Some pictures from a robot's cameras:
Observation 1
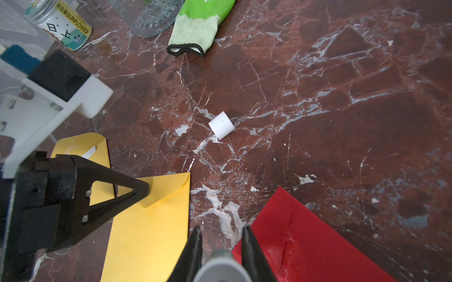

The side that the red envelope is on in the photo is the right.
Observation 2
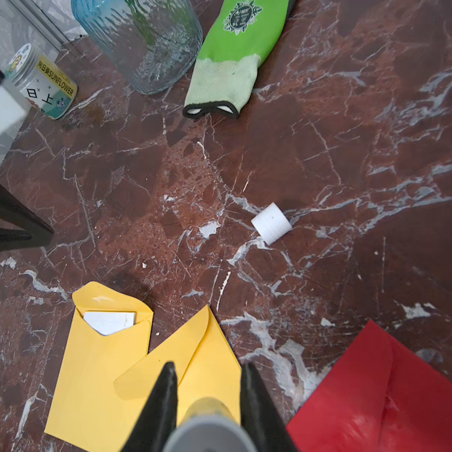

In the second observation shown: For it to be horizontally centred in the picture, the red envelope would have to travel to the left.
